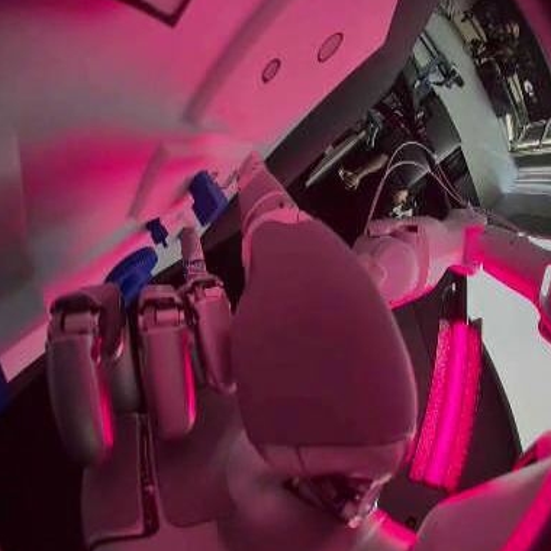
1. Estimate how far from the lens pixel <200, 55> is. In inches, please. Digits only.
2
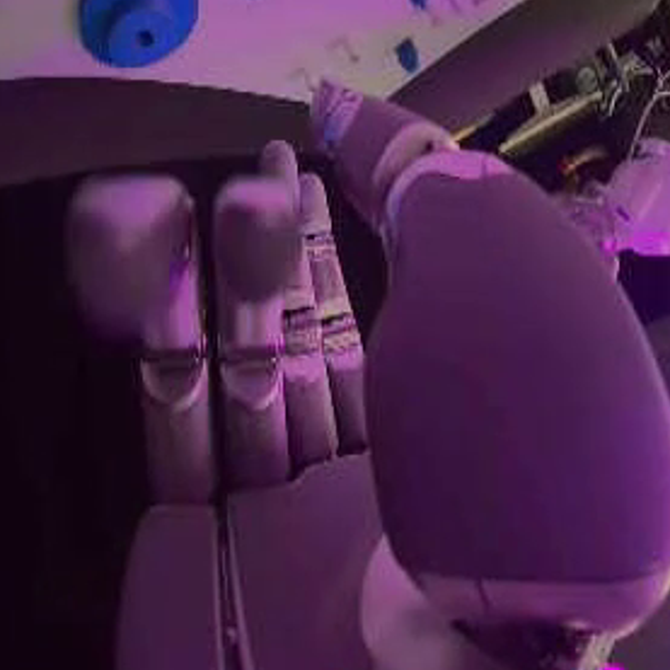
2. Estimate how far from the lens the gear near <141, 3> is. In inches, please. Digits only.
4
